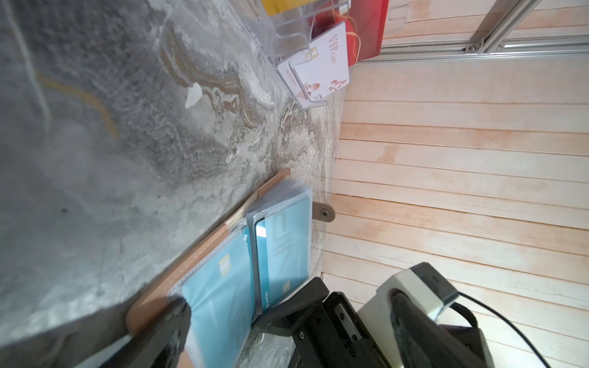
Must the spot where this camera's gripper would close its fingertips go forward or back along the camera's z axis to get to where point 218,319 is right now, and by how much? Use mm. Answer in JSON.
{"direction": "forward", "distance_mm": 25}

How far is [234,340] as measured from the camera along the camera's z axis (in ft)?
0.46

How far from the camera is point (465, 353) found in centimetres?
6.1

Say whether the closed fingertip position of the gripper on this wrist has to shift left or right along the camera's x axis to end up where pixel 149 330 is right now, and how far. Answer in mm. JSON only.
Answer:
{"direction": "left", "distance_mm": 48}

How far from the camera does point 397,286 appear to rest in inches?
6.15

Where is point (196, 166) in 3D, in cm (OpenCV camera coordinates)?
(-4.4, -1.0, 9.9)

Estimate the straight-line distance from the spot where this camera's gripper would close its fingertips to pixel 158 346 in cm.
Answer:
5.0

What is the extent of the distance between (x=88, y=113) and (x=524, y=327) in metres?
1.01

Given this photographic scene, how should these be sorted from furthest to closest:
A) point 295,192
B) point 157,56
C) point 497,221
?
1. point 497,221
2. point 295,192
3. point 157,56

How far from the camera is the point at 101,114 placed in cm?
6.1

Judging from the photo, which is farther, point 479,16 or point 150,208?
point 479,16

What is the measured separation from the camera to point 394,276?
15.9cm

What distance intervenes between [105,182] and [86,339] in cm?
4.7

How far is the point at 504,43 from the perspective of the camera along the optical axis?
1.891ft

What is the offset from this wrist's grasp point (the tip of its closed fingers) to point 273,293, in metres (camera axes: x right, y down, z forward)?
(-0.012, 0.030, 0.078)

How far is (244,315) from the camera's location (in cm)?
14.9

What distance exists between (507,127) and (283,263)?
81.5 cm

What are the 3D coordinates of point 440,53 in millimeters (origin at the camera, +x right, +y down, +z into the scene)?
(464, -390, 631)

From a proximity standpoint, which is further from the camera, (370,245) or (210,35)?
(370,245)

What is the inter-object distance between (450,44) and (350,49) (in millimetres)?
669

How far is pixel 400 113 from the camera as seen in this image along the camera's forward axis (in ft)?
2.27

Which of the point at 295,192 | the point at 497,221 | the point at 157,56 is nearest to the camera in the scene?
the point at 157,56

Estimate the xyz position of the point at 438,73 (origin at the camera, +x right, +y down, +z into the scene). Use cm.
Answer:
(47.5, -34.3, 65.4)

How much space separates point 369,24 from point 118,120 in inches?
7.54

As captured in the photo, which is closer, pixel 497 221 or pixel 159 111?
pixel 159 111

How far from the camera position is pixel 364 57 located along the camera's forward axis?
21.1cm

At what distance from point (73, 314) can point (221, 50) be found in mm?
113
